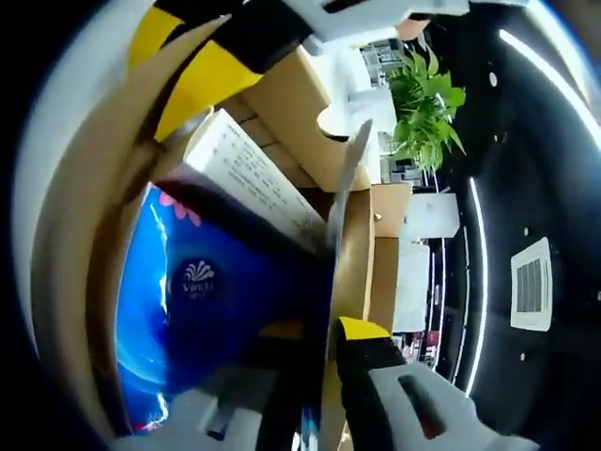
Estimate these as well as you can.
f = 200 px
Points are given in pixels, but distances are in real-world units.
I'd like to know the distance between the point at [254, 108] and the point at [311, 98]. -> 3.2 cm
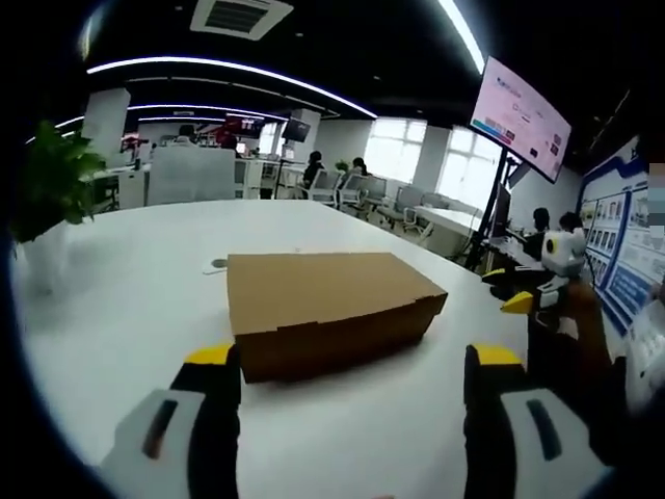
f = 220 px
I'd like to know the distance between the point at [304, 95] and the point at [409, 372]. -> 576.9 cm
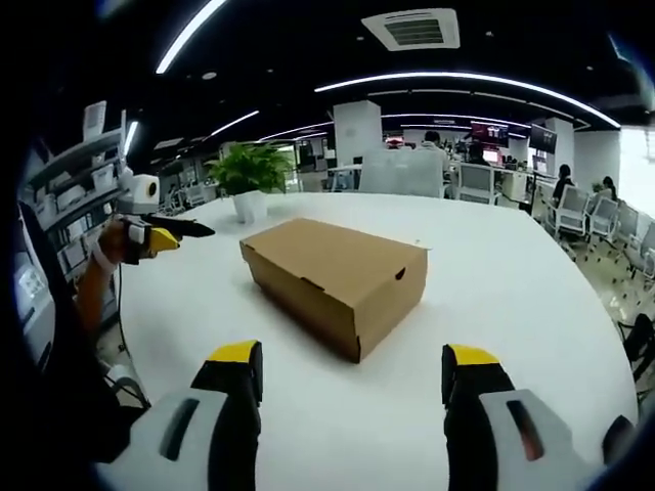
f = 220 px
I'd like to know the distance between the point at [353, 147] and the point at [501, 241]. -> 526.8 cm
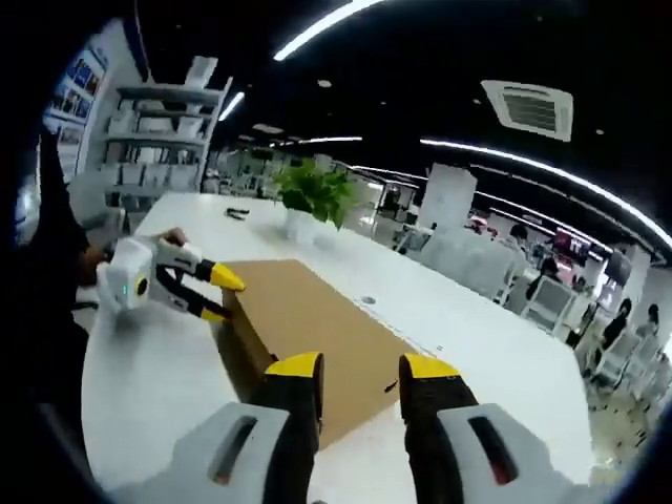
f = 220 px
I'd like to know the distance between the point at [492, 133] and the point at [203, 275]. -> 388.9 cm
